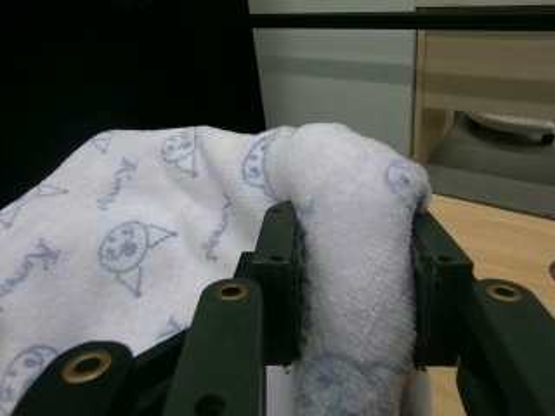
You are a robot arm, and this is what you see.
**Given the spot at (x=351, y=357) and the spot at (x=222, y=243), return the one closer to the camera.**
the spot at (x=351, y=357)

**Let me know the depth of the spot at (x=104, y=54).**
44.8 inches

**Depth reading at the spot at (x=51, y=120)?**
42.4 inches

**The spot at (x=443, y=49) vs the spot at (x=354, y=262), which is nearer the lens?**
the spot at (x=354, y=262)

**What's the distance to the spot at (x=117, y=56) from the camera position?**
45.8 inches

